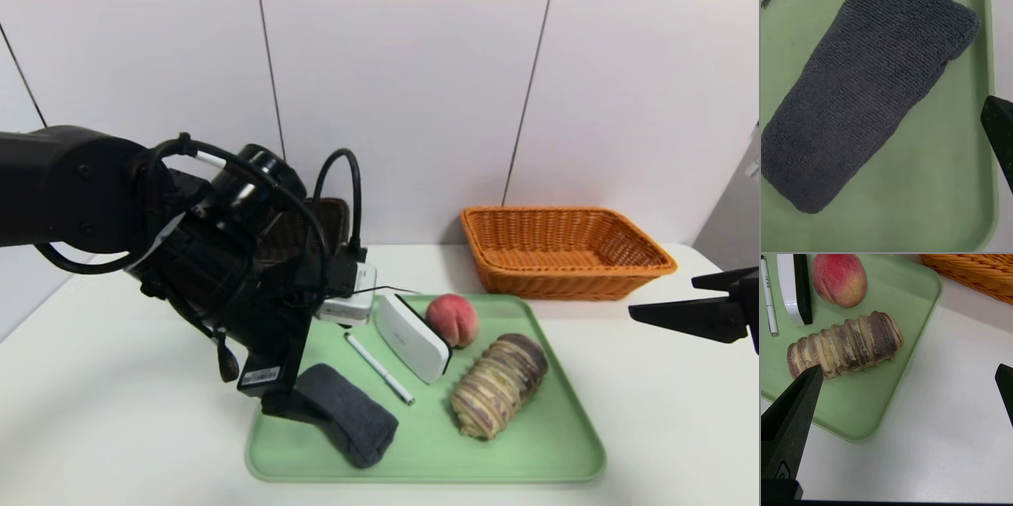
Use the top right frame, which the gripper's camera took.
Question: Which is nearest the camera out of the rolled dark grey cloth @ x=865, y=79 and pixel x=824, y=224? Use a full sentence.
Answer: The rolled dark grey cloth @ x=865, y=79 and pixel x=824, y=224 differ in depth, and the closer of them is the rolled dark grey cloth @ x=865, y=79.

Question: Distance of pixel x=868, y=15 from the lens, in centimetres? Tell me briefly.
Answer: Measured from the camera, pixel x=868, y=15 is 17.3 cm away.

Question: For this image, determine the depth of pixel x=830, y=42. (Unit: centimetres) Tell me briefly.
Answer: Pixel x=830, y=42 is at a depth of 17.8 cm.

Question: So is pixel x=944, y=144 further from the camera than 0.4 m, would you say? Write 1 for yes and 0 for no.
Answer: 0

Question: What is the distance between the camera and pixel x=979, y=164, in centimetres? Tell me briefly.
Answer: The distance from the camera to pixel x=979, y=164 is 22.4 cm.

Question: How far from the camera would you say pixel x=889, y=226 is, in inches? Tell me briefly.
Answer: Pixel x=889, y=226 is at a depth of 9.1 in.

